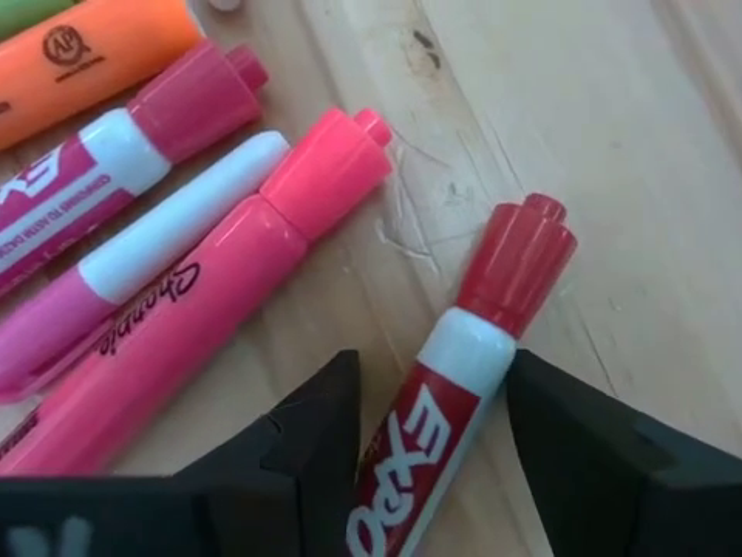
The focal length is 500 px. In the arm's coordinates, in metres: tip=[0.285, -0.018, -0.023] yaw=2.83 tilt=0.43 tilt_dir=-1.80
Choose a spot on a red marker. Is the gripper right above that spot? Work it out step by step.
Red marker: pixel (464, 372)
Where the gripper would land: (433, 365)
Gap right in the image ≈ 0.005 m
Gap up in the image ≈ 0.001 m
Image right, in the arm's axes = (cos(yaw), sin(yaw)) = (cos(2.83), sin(2.83)) = (-0.952, 0.307)
Image up, in the arm's axes = (-sin(yaw), cos(yaw)) = (-0.307, -0.952)
Move = gap right × image right + gap up × image up = 0.005 × (-0.952, 0.307) + 0.001 × (-0.307, -0.952) = (-0.005, 0.001) m
Goal = tip + move = (0.285, -0.018) + (-0.005, 0.001) = (0.280, -0.017) m
Distance to move = √((-0.005)² + 0.001²) = 0.005 m
Lined up (within 0.02 m)? 0.005 < 0.02, so yes
